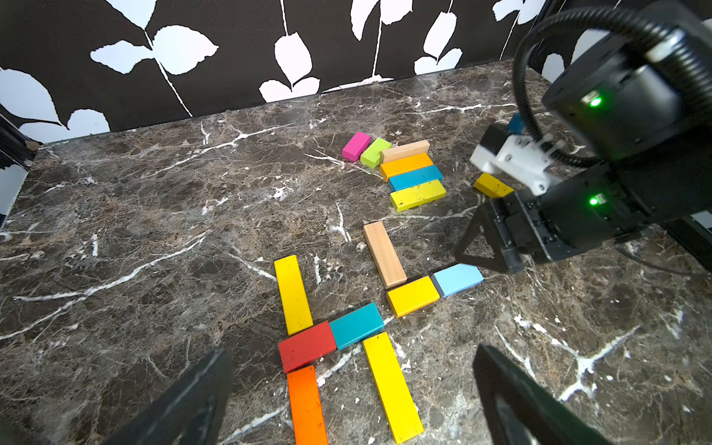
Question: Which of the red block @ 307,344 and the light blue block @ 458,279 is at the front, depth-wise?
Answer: The red block.

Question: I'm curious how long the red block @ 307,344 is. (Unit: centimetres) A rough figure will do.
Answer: 6 centimetres.

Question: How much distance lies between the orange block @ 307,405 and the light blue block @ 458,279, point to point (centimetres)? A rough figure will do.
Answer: 22 centimetres.

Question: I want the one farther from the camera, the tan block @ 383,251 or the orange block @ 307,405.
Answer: The tan block.

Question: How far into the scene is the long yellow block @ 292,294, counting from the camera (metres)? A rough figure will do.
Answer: 0.31 metres.

